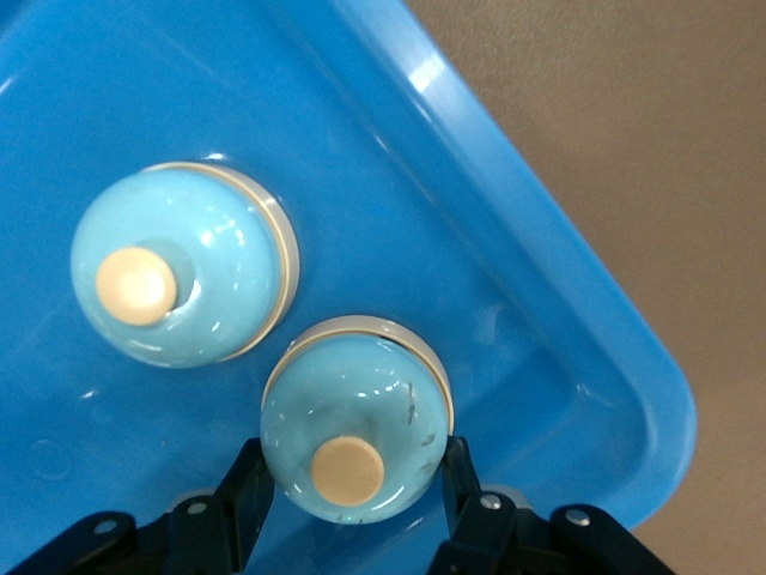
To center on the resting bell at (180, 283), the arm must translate left.
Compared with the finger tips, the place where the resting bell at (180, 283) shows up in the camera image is higher.
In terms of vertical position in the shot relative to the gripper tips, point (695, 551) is further down.
